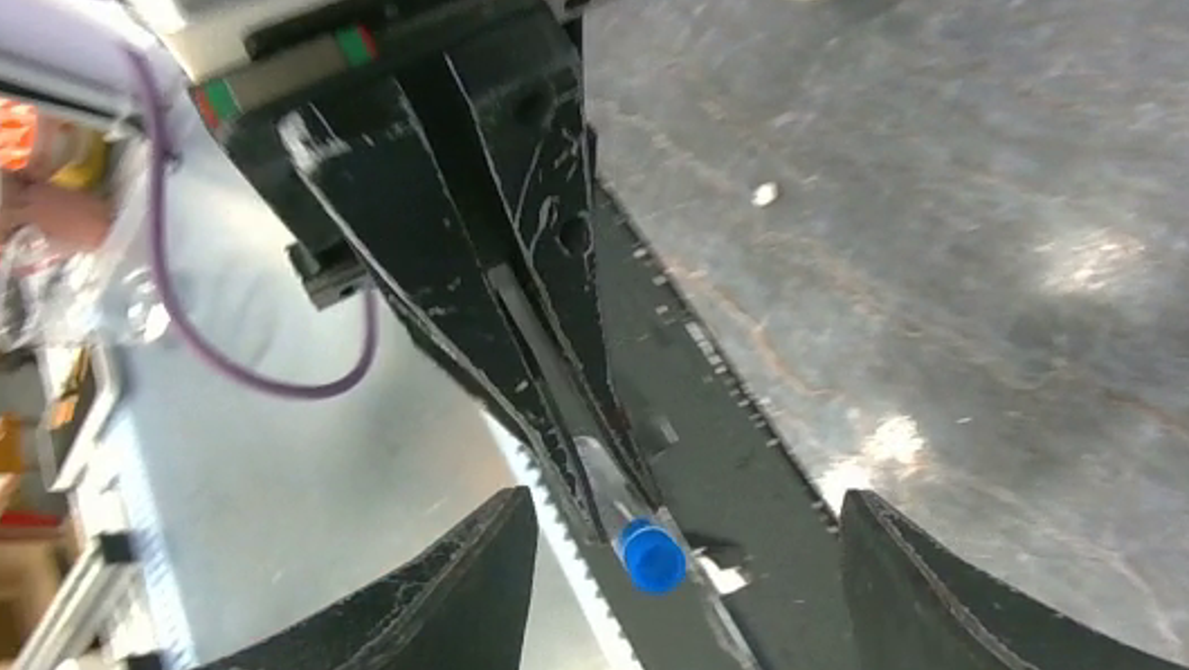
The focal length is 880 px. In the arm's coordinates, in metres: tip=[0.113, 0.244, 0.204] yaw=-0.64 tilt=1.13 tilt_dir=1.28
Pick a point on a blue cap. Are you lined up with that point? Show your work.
Blue cap: pixel (655, 563)
Going straight down, the gripper lands at: (1017, 512)
Error right in the image ≈ -0.035 m
Error up in the image ≈ -0.011 m
Image right, in the arm's axes = (cos(yaw), sin(yaw)) = (cos(-0.64), sin(-0.64)) = (0.802, -0.597)
Image up, in the arm's axes = (-sin(yaw), cos(yaw)) = (0.597, 0.802)
Move = error right × image right + error up × image up = -0.035 × (0.802, -0.597) + (-0.011) × (0.597, 0.802) = (-0.035, 0.012) m
Target = tip + move = (0.113, 0.244) + (-0.035, 0.012) = (0.078, 0.256) m
Length of the move = √((-0.035)² + 0.012²) = 0.037 m
Lined up (within 0.02 m)? 0.037 ≥ 0.02, so no
